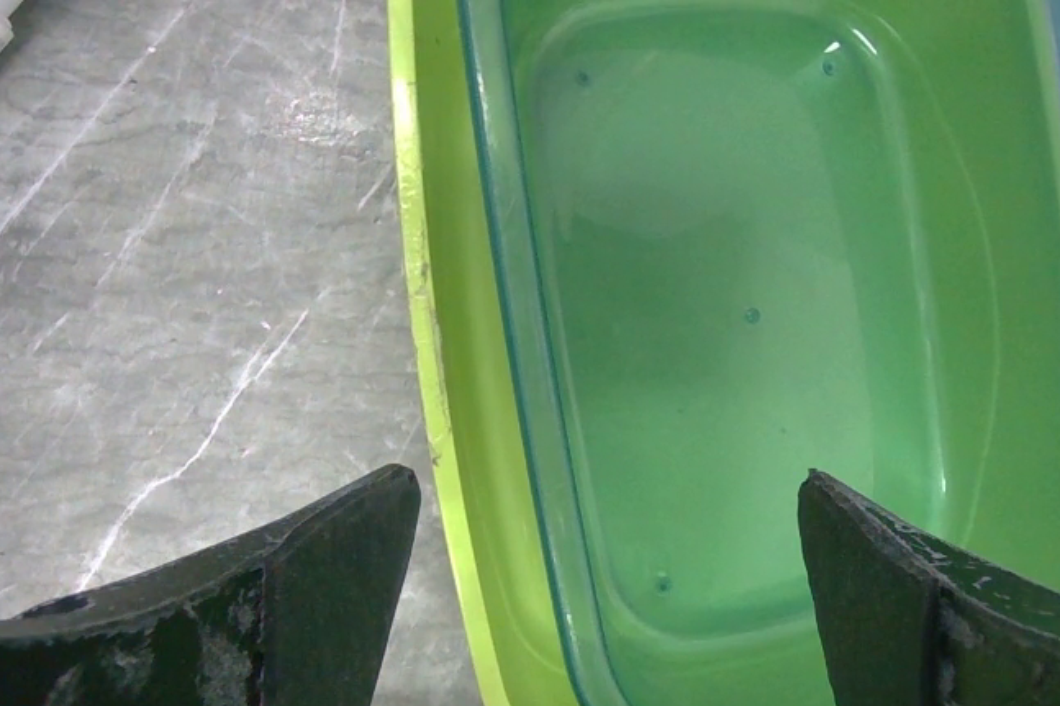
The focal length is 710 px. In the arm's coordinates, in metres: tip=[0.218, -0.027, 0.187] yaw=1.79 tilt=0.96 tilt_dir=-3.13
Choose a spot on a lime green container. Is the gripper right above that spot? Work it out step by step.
Lime green container: pixel (754, 249)
Spot straight below the gripper: (538, 459)
Gap right in the picture ≈ 0.120 m
Gap up in the picture ≈ 0.100 m
Picture right, in the arm's axes = (cos(yaw), sin(yaw)) = (cos(1.79), sin(1.79)) = (-0.217, 0.976)
Picture up, in the arm's axes = (-sin(yaw), cos(yaw)) = (-0.976, -0.217)
Move = gap right · picture right + gap up · picture up = 0.120 · (-0.217, 0.976) + 0.100 · (-0.976, -0.217) = (-0.124, 0.095) m
New position = tip + move = (0.218, -0.027) + (-0.124, 0.095) = (0.094, 0.068) m
Distance to move = √((-0.124)² + 0.095²) = 0.156 m
Lined up (within 0.02 m)? 0.156 ≥ 0.02, so no
